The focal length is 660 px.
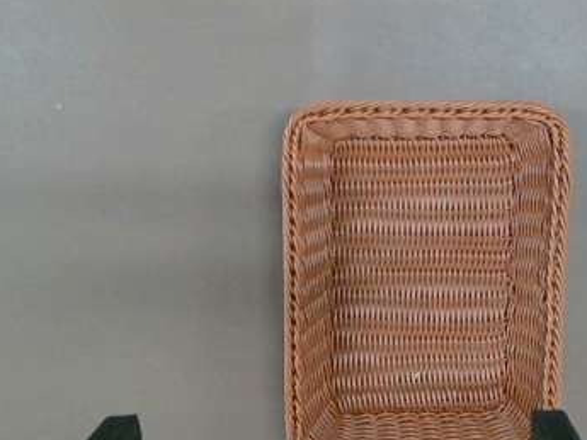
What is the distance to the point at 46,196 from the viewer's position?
0.664 m

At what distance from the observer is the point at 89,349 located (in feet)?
2.243

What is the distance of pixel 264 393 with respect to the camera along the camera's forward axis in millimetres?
663

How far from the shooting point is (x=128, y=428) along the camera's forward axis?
5.89 inches

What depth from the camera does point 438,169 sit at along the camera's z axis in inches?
23.45

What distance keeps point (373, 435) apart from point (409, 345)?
9.2 cm

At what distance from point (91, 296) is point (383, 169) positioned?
0.311 metres

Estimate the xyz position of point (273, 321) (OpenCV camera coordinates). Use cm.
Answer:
(-1.8, 9.8, 64.9)

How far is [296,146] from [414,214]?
5.07 inches

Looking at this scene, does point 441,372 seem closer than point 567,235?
No

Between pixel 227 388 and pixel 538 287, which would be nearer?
pixel 538 287

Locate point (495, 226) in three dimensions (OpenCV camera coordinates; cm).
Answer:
(18.8, 0.7, 59.6)

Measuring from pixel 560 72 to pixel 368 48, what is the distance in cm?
17.6

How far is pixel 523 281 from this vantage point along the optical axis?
584 mm

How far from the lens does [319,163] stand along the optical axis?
601 mm

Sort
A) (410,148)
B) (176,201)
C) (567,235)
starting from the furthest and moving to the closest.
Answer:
(176,201)
(410,148)
(567,235)

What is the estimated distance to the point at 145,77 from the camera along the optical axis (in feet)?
2.061

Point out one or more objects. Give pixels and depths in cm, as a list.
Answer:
- basket [424, 289]: 61.8 cm
